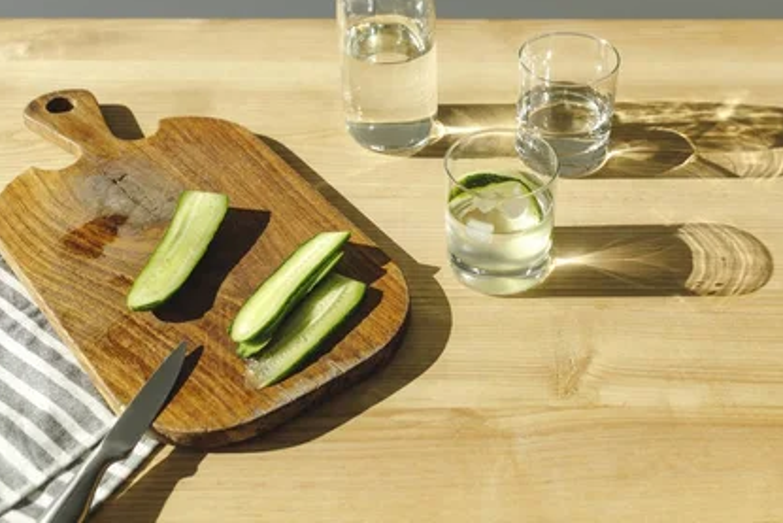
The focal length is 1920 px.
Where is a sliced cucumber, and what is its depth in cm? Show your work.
Location: (287, 286)
Opposite edges: (234, 340), (342, 233)
Apparent size = sqrt((342 - 234)^2 + (340 - 233)^2) = 152 px
Actual size ≈ 10.1 cm
Distance from the camera = focal length * actual size / apparent size = 1920 * 10.1 / 152 = 127.6 cm
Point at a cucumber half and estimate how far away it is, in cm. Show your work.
Location: (306, 329)
Opposite edges: (253, 386), (353, 280)
Apparent size = sqrt((353 - 253)^2 + (386 - 280)^2) = 146 px
Actual size ≈ 9.5 cm
Distance from the camera = focal length * actual size / apparent size = 1920 * 9.5 / 146 = 124.9 cm
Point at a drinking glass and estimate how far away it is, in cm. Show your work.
Location: (500, 210)
Opposite edges: (500, 129), (500, 293)
Apparent size = 293 - 129 = 164 px
Actual size ≈ 11.2 cm
Distance from the camera = focal length * actual size / apparent size = 1920 * 11.2 / 164 = 131.1 cm
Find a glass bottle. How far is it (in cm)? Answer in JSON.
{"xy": [385, 6], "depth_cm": 146.7}
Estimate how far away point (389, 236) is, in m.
1.372
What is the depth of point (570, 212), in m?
1.399
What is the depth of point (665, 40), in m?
1.623
